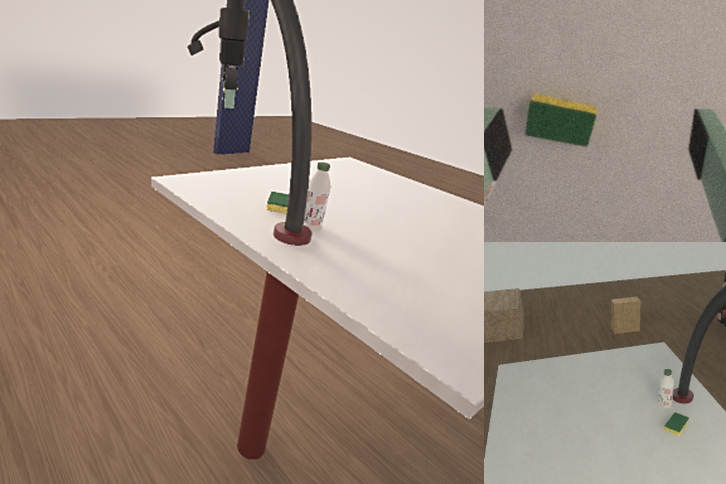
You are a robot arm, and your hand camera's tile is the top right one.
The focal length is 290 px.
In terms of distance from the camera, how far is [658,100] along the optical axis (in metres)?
0.413

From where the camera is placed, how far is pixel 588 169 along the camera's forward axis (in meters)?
0.496

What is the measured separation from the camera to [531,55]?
376mm

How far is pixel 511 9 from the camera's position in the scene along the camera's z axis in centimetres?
34.2

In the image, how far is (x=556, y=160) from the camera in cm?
48.5

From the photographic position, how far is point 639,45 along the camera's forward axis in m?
0.364

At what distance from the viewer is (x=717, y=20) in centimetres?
34.1
